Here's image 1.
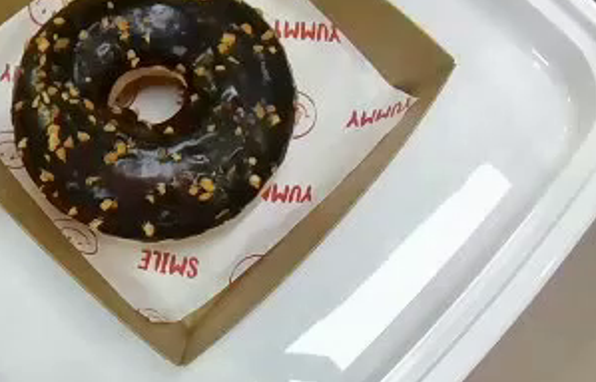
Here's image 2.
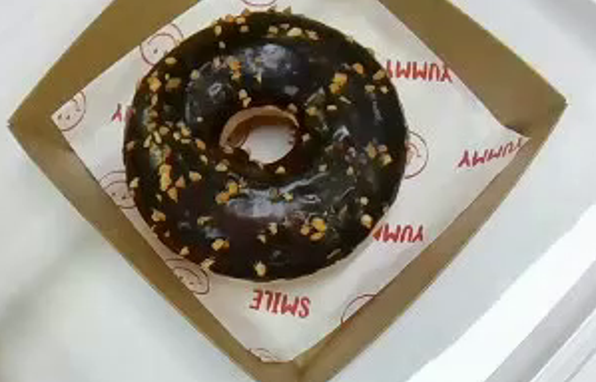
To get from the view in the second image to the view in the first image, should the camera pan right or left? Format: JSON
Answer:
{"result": "right"}
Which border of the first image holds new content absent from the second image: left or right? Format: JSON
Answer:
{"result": "right"}
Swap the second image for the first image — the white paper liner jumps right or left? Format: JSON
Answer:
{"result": "left"}
